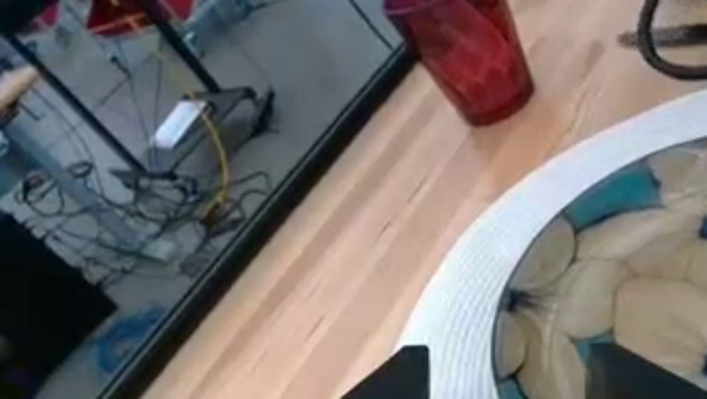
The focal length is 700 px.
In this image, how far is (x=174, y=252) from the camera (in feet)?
9.374

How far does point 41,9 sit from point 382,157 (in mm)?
2527

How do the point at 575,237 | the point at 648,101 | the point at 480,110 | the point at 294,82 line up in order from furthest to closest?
1. the point at 294,82
2. the point at 480,110
3. the point at 648,101
4. the point at 575,237

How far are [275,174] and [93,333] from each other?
0.906 metres

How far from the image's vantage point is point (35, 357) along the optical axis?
2.555 metres

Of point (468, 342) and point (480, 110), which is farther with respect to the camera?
point (480, 110)

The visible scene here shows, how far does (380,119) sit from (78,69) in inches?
135.52

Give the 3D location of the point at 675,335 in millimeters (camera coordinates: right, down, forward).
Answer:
(150, 63, 303)

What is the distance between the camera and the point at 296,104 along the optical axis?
3310mm

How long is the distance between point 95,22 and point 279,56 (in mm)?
936

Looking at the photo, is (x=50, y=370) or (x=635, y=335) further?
(x=50, y=370)

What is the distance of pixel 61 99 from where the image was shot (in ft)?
10.785

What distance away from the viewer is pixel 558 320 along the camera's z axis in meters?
0.344

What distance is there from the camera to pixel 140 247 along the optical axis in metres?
2.986

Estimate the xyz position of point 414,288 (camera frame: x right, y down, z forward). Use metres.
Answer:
(0.041, 0.058, 0.450)

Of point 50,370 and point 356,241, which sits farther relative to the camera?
point 50,370

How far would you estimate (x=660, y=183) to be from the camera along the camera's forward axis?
0.368 meters

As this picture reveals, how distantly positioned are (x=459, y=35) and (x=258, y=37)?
388.7cm

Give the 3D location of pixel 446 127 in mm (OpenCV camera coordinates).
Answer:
(79, -59, 578)

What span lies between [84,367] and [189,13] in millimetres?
2058

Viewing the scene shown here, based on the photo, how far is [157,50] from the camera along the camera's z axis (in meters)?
3.991

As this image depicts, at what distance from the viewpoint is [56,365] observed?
2605 millimetres

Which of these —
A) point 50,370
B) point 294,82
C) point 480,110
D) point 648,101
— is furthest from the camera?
point 294,82
